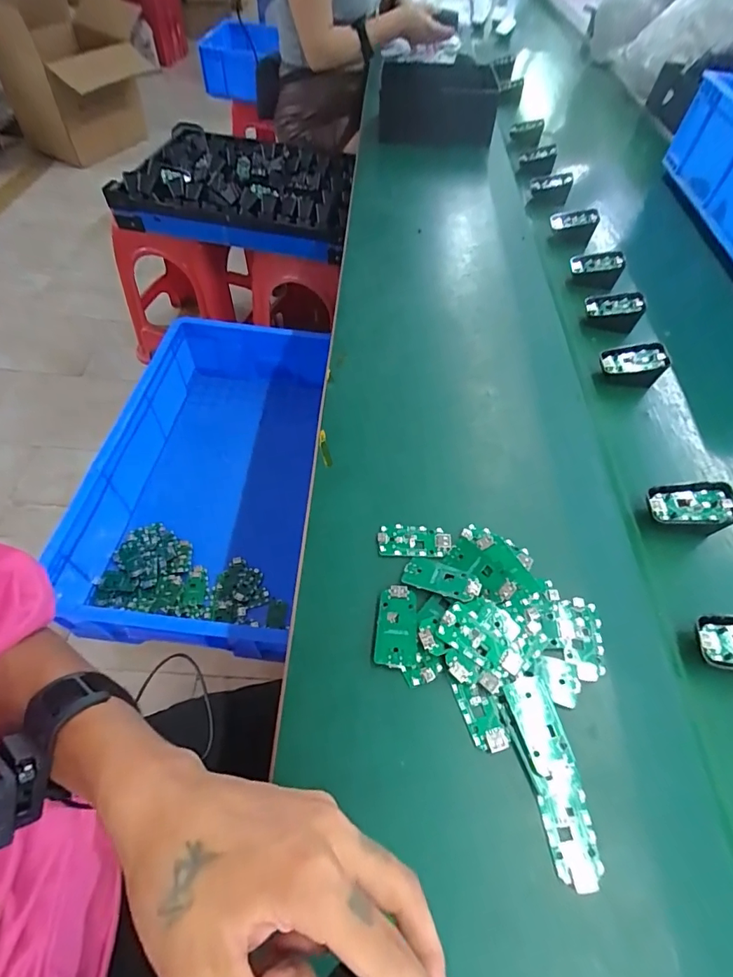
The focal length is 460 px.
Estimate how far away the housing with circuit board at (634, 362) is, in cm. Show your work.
Endpoints: (601, 373), (670, 361)
Real size ≈ 8.4 cm
Size in pixels = √((670 − 601)² + (373 − 361)²) = 70 px
Distance = focal length × real size ÷ size in pixels = 460 × 8.4 ÷ 70 = 55.2 cm
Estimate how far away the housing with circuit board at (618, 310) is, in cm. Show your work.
Endpoints: (584, 315), (646, 310)
Real size ≈ 8.3 cm
Size in pixels = √((646 − 584)² + (315 − 310)²) = 62 px
Distance = focal length × real size ÷ size in pixels = 460 × 8.3 ÷ 62 = 61.6 cm
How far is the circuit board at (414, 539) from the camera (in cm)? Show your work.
Endpoints: (376, 538), (452, 544)
Real size ≈ 6.9 cm
Size in pixels = √((452 − 376)² + (544 − 538)²) = 76 px
Distance = focal length × real size ÷ size in pixels = 460 × 6.9 ÷ 76 = 41.8 cm
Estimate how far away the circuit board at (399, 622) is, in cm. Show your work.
Endpoints: (401, 585), (395, 669)
Real size ≈ 6.8 cm
Size in pixels = √((401 − 395)² + (669 − 585)²) = 84 px
Distance = focal length × real size ÷ size in pixels = 460 × 6.8 ÷ 84 = 37.2 cm
